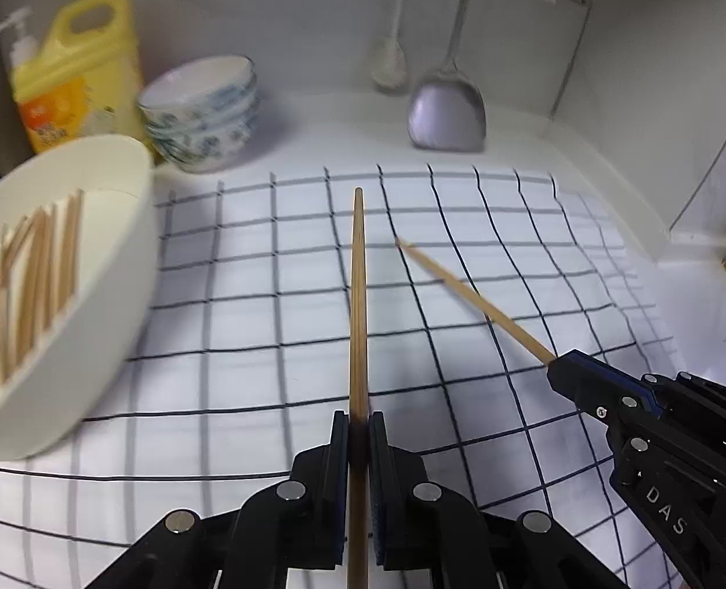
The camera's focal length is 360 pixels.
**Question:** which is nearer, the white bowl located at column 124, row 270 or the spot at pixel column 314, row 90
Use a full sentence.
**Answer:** The nearer to the camera, of the white bowl located at column 124, row 270 and the spot at pixel column 314, row 90, is the white bowl located at column 124, row 270.

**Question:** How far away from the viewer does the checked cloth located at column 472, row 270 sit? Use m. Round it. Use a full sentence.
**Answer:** The checked cloth located at column 472, row 270 has a depth from the camera of 0.27 m.

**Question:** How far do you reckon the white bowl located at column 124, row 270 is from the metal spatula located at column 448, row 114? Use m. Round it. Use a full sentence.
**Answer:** Going straight from the white bowl located at column 124, row 270 to the metal spatula located at column 448, row 114 covers 0.34 m.

